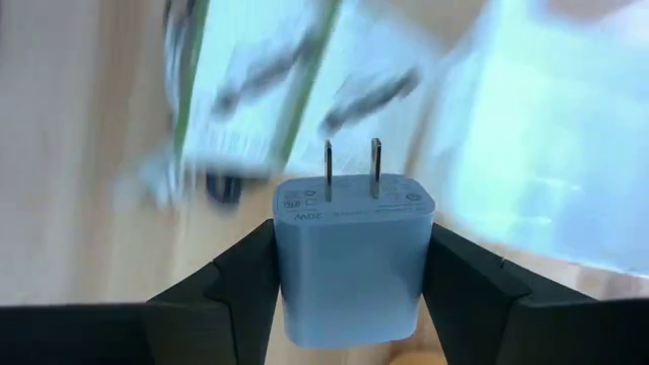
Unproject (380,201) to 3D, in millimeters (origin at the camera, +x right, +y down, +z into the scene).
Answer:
(15, 5, 85)

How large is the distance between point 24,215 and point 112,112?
0.092 m

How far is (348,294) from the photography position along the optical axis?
8.8 cm

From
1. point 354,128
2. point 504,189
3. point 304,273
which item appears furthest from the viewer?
point 504,189

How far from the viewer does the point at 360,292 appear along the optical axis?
0.289 ft

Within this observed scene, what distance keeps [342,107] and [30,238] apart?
23.0cm

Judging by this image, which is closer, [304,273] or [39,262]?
[304,273]

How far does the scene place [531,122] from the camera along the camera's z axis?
25.5cm

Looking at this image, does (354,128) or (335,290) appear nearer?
(335,290)

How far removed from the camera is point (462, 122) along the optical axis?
251mm

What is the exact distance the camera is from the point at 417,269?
0.288 feet

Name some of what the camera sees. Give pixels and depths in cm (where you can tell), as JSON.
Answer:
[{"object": "prongs", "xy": [376, 169]}, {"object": "grey-blue cube", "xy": [353, 252], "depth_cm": 8.2}]

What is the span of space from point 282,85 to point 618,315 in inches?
7.71

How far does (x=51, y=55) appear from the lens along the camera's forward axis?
223 mm

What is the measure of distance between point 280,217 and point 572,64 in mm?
290

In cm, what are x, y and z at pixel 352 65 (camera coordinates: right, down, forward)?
(1.8, -7.6, 21.3)

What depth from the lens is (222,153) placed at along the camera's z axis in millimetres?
195

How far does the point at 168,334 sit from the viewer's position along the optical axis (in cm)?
4.0
